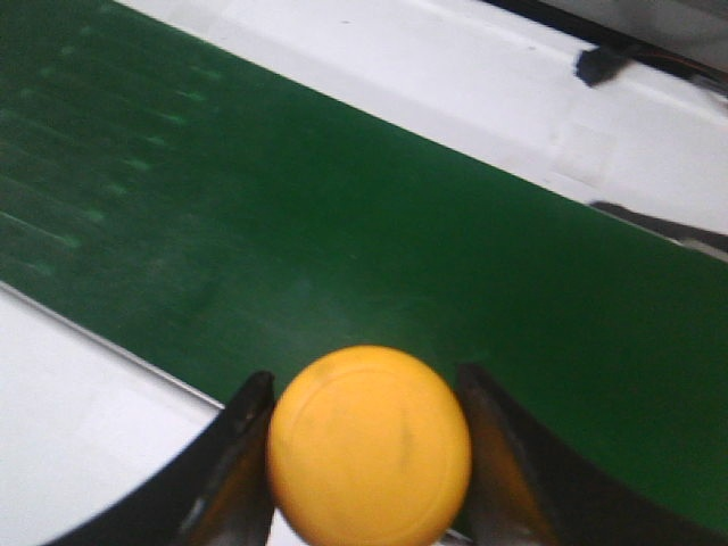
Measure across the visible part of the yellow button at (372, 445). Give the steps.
Physical size ≈ 3.5 cm
Edge pixels: (269, 445), (469, 445)
Apparent size = 469 - 269 = 200 px
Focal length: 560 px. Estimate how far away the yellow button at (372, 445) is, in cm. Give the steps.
Depth = focal length × physical size / apparent size = 560 × 3.5 / 200 = 9.8 cm
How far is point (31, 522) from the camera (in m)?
0.26
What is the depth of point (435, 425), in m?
0.10
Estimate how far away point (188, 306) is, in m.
0.23
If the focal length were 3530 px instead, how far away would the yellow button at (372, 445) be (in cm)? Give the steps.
Depth = focal length × physical size / apparent size = 3530 × 3.5 / 200 = 61.8 cm
